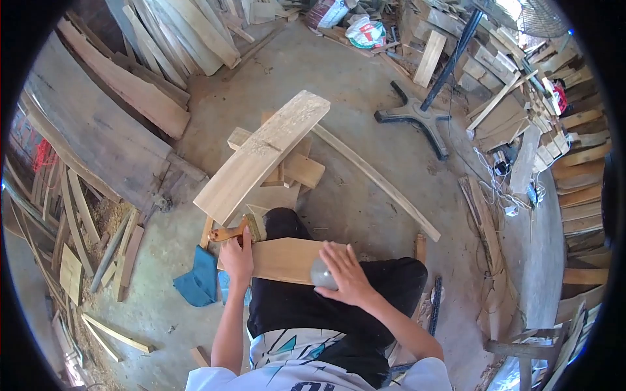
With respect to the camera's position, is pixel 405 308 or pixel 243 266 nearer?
pixel 243 266

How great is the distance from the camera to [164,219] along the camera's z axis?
715 millimetres

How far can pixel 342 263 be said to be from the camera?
1.525ft

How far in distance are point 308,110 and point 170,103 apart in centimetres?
73.1

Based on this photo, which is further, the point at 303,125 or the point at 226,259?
the point at 303,125

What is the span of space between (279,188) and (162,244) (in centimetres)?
57.3

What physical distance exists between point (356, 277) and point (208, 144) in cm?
85.5

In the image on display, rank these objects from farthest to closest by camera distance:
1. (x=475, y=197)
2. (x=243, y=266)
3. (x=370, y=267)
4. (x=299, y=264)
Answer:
(x=475, y=197) > (x=370, y=267) > (x=299, y=264) > (x=243, y=266)

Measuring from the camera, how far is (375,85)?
1.09m

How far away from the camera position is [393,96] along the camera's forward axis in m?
1.06

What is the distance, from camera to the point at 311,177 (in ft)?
2.01

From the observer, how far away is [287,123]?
1.955 feet

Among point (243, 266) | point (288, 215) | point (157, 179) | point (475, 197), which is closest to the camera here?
point (243, 266)

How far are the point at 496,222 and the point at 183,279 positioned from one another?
1682mm

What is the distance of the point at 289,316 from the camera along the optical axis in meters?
0.44

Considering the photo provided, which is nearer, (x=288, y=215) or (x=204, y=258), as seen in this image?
(x=288, y=215)

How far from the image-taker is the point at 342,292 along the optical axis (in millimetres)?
434

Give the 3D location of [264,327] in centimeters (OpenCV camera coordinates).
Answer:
(-11.7, 32.6, 42.6)

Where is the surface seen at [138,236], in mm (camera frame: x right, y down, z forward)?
(-768, 166, 639)

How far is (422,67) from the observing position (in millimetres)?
1032

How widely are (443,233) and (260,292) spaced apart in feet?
2.65

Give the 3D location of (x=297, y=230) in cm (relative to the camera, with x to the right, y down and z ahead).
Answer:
(-3.6, 8.6, 55.2)

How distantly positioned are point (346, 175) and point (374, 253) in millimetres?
347
